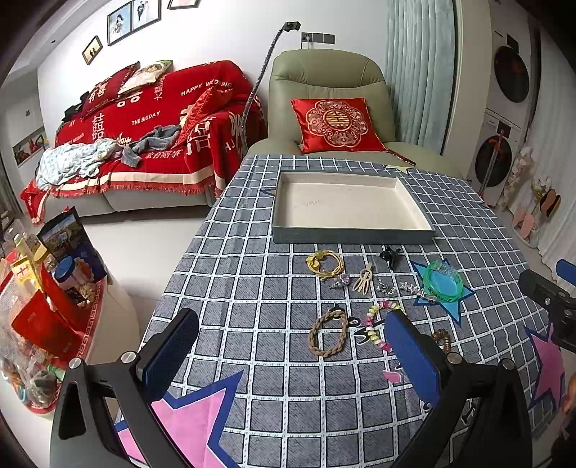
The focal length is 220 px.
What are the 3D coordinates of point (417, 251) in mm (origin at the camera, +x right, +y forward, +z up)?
(228, 353, -10)

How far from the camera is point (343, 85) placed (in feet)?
3.474

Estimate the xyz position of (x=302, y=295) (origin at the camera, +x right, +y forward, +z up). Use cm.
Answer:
(1.7, 29.7, -6.8)

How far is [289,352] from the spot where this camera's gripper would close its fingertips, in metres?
0.141

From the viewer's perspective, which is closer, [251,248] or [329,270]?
[329,270]

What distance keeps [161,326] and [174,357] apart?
228 mm

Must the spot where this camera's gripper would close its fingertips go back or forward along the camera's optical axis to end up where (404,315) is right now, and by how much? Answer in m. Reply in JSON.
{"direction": "back", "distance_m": 0.037}

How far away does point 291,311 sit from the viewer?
0.918 ft

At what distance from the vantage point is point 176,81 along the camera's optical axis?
1.168 m

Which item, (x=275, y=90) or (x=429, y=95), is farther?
(x=275, y=90)

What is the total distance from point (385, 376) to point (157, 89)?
2.042m

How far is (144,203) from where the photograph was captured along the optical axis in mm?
1163

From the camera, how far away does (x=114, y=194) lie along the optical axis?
109.2 centimetres

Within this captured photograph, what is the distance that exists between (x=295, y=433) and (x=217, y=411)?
8.8 centimetres

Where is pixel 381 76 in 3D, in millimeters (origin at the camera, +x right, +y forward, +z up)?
(590, 1041, 1103)

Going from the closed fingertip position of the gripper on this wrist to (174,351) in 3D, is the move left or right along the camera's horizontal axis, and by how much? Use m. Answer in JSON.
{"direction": "left", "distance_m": 0.049}

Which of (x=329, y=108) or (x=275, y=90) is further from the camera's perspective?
(x=275, y=90)

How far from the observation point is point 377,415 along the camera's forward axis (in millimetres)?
175

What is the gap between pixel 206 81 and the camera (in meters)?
1.190

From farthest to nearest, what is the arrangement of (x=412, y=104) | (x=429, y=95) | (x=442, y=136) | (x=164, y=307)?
(x=412, y=104)
(x=442, y=136)
(x=429, y=95)
(x=164, y=307)

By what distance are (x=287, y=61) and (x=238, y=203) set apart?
114.0 centimetres

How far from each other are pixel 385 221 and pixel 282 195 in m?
0.222

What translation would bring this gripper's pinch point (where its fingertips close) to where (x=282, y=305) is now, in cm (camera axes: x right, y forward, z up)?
(-1.1, 15.7, -4.3)

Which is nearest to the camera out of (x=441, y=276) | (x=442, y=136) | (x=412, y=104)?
(x=441, y=276)

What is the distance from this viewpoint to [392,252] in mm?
330

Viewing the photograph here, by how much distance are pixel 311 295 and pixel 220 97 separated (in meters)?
1.217

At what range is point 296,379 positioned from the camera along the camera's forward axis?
0.215 metres
